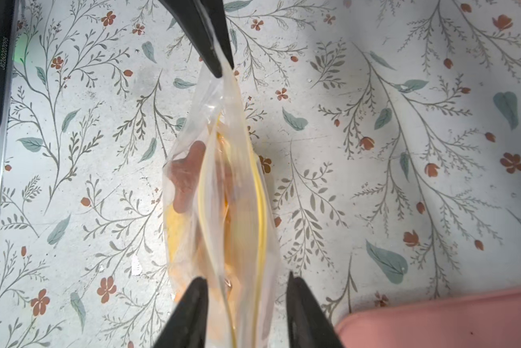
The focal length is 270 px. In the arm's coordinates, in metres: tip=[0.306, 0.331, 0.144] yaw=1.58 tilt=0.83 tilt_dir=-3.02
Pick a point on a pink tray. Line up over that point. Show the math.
Pink tray: at (501, 333)
Where the gripper would land: (271, 268)
Error right in the image ≈ 0.155 m
Error up in the image ≈ -0.033 m
Image right, in the arm's axes = (cos(yaw), sin(yaw)) = (cos(1.58), sin(1.58)) = (-0.009, 1.000)
Image up, in the arm's axes = (-sin(yaw), cos(yaw)) = (-1.000, -0.009)
Move = error right × image right + error up × image up = 0.155 × (-0.009, 1.000) + (-0.033) × (-1.000, -0.009) = (0.032, 0.155) m
Target = tip + move = (0.306, 0.331) + (0.032, 0.155) = (0.338, 0.486) m
Length of the move = √(0.032² + 0.155²) = 0.158 m
Lined up already (within 0.02 m)? 0.158 ≥ 0.02, so no
